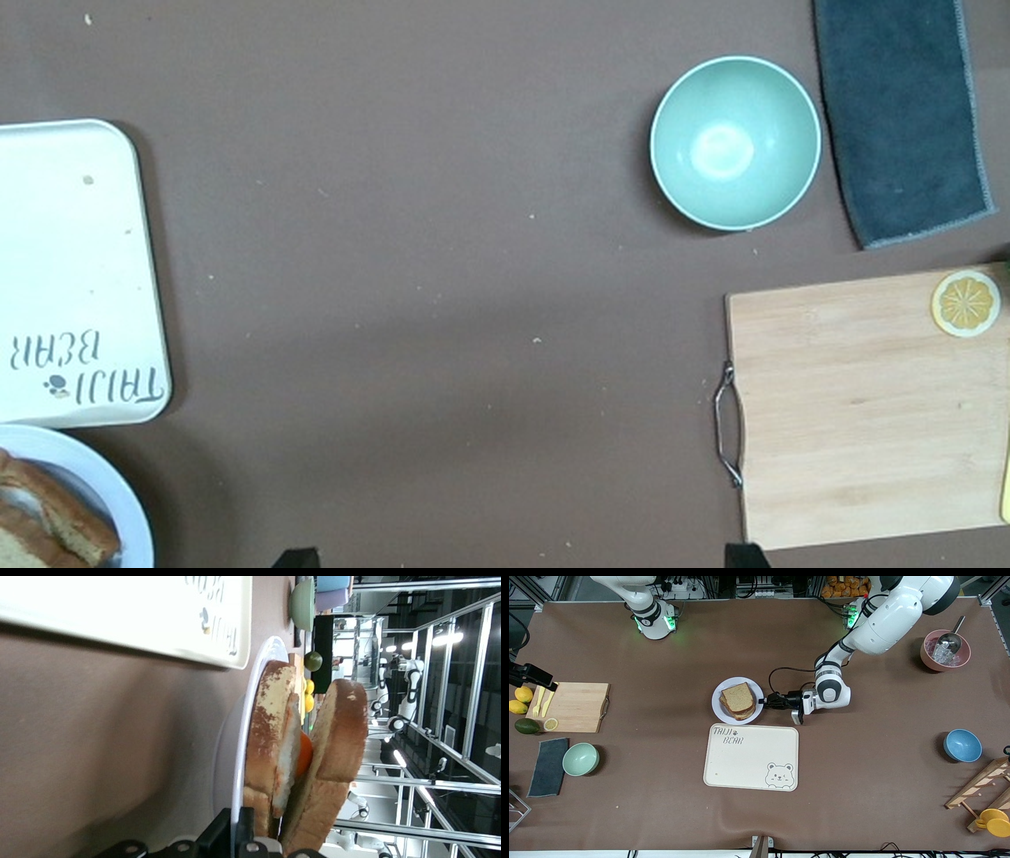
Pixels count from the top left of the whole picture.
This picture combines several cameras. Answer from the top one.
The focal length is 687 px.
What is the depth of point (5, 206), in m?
0.587
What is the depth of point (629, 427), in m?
0.614
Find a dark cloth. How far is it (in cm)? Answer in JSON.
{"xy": [897, 89], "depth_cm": 57.2}
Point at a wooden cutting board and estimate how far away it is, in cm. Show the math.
Position in the image: (885, 409)
Opposite edges: (909, 275), (936, 532)
Apparent size = sqrt((936 - 909)^2 + (532 - 275)^2) = 258 px
True size ≈ 23.7 cm
Distance = focal length * true size / apparent size = 687 * 23.7 / 258 = 63.1 cm
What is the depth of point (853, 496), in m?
0.614
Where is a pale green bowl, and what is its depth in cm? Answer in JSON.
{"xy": [736, 143], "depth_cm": 57.3}
